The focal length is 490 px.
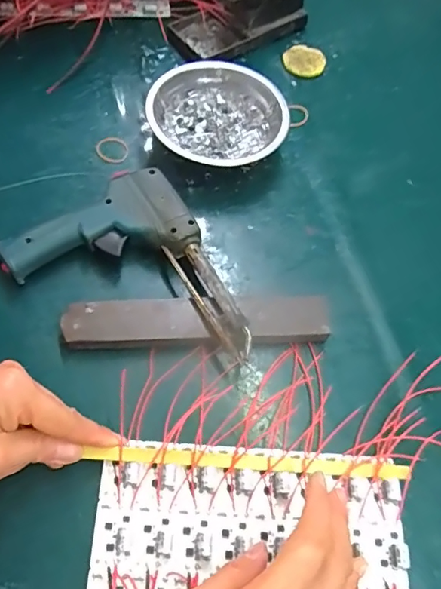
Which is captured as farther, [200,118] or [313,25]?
[313,25]

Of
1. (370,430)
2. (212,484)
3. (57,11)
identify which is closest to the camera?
(212,484)

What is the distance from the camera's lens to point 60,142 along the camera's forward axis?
464 millimetres

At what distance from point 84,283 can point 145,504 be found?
6.95 inches

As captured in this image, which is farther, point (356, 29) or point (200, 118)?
point (356, 29)

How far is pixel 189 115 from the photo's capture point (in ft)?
1.57

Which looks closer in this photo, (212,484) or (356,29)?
(212,484)

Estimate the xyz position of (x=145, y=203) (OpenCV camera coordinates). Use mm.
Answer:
(-62, -75, 402)

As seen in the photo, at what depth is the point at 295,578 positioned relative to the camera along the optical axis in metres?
0.25

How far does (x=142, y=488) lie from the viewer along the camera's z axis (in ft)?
1.07

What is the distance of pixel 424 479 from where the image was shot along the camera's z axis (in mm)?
350

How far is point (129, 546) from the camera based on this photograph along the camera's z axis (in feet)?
1.01

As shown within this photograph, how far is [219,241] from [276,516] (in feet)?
0.73

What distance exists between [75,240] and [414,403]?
29.3 cm

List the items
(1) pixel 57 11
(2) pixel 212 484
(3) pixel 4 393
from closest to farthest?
(3) pixel 4 393, (2) pixel 212 484, (1) pixel 57 11

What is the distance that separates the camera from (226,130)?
0.48 metres

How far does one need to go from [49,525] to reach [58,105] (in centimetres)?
38.6

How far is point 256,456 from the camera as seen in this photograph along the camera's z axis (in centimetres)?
33.8

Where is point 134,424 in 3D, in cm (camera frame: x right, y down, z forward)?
(-6.1, 9.3, 34.4)

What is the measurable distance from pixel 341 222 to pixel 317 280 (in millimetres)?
68

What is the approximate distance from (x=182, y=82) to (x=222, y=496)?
37.2cm

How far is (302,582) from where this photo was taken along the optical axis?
0.25m

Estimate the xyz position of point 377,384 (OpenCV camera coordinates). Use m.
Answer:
(0.117, 0.068, 0.374)
